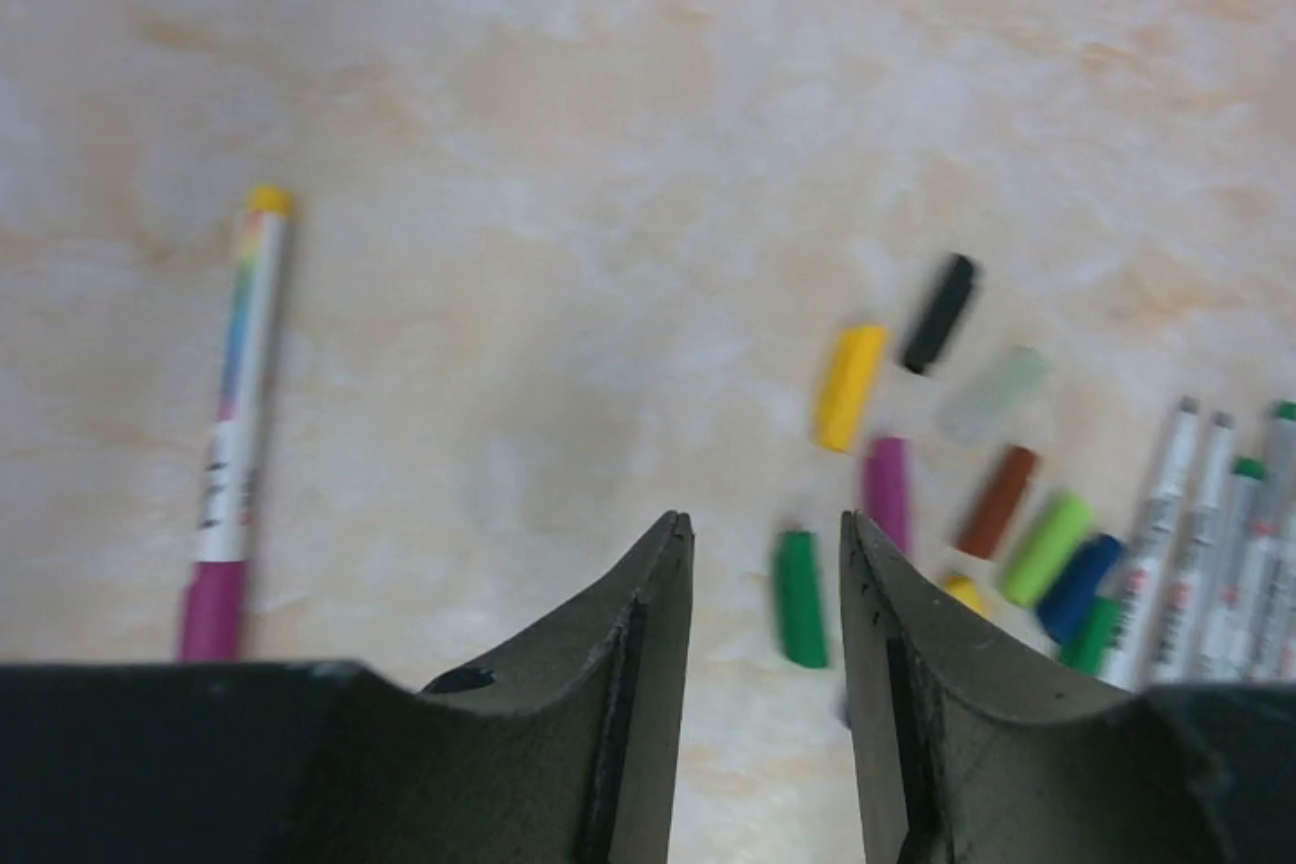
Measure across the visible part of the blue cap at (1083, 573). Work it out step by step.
Real span ≈ 4.1 cm
Edges: (1047, 634), (1106, 535)
Apparent span = sqrt((1106 - 1047)^2 + (634 - 535)^2) = 115 px
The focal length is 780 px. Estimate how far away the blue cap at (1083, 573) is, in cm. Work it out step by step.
Depth = focal length * real span / apparent span = 780 * 4.1 / 115 = 27.8 cm
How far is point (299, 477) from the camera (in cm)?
21.1
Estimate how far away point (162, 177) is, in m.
0.207
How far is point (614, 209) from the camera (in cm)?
23.9
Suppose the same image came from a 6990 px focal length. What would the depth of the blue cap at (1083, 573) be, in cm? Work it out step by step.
Depth = focal length * real span / apparent span = 6990 * 4.1 / 115 = 249.2 cm
